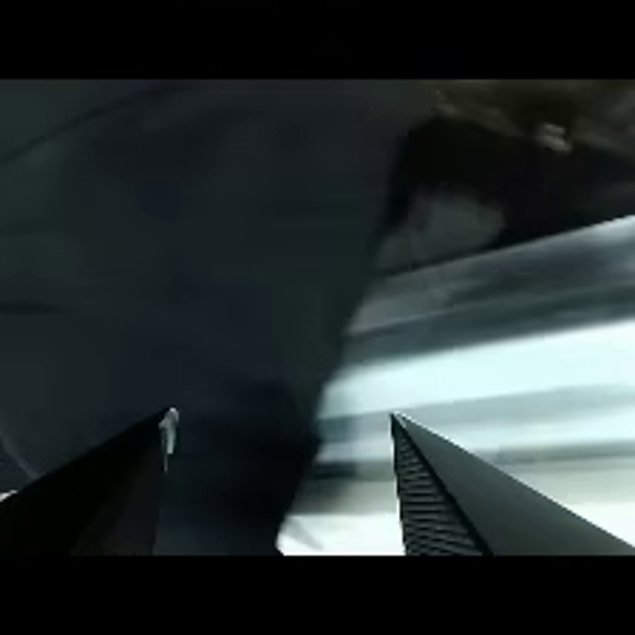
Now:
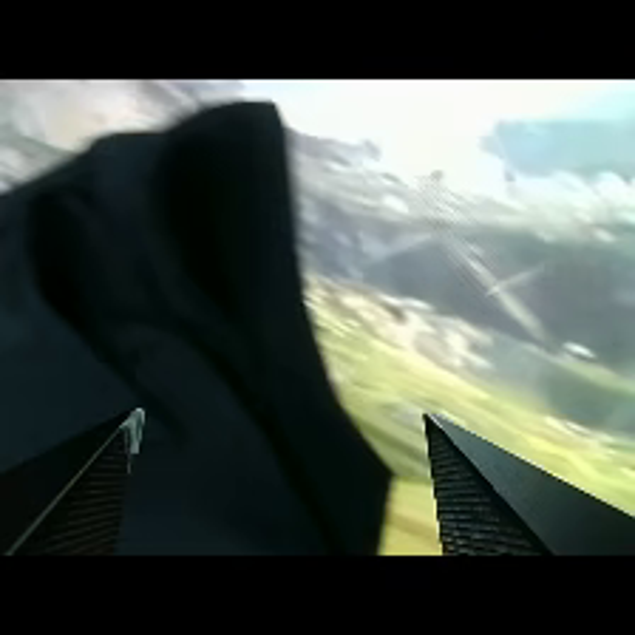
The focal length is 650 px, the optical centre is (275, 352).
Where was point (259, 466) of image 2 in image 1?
out of view
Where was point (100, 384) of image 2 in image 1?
out of view
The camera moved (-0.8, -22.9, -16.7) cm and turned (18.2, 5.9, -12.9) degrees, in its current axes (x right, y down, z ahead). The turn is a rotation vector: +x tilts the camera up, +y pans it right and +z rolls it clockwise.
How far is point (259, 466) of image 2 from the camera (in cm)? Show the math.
In image 1: out of view, so can't triangulate
Depth ≈ 28.6 cm
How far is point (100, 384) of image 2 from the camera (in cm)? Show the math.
In image 1: out of view, so can't triangulate
Depth ≈ 31.4 cm
